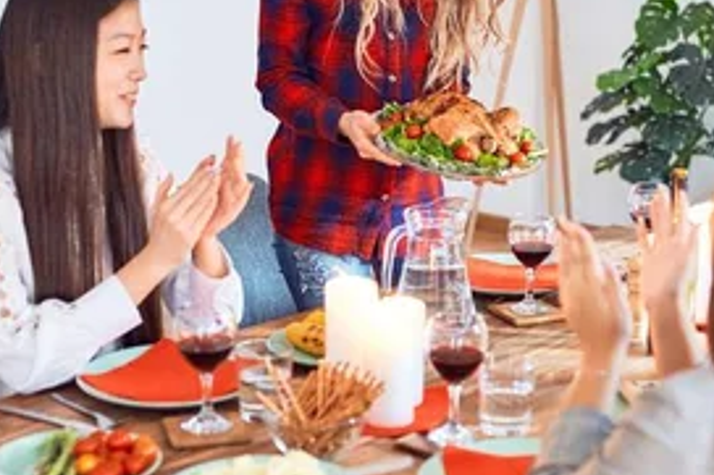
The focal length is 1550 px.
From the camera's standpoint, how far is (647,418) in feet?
4.35

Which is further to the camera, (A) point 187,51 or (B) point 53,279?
(A) point 187,51

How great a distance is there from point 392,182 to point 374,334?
95cm

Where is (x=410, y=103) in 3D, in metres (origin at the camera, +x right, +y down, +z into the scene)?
(0.10, -0.24, 2.73)

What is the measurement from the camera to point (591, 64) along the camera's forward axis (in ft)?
19.3

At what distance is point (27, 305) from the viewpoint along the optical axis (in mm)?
2057

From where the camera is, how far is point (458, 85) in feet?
9.27

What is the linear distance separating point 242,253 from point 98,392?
78 cm

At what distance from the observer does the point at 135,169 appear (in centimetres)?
231

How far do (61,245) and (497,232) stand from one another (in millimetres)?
4209

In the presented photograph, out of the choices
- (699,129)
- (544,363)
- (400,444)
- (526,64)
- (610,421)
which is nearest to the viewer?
(610,421)

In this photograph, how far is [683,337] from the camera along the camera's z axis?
162cm

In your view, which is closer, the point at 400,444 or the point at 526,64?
the point at 400,444

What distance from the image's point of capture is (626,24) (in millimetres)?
5777

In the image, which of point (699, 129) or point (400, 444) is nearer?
point (400, 444)

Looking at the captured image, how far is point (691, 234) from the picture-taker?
1661 mm

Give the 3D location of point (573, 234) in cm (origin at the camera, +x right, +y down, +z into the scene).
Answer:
(24, 0, 168)

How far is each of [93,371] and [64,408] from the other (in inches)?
4.0

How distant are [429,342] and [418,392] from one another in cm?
7

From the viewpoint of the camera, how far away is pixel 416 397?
186 centimetres

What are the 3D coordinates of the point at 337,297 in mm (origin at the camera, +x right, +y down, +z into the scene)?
(-23, 72, 1861)

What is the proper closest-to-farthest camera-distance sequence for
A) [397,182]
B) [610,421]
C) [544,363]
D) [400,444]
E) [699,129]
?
[610,421], [400,444], [544,363], [397,182], [699,129]

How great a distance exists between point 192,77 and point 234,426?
12.7ft
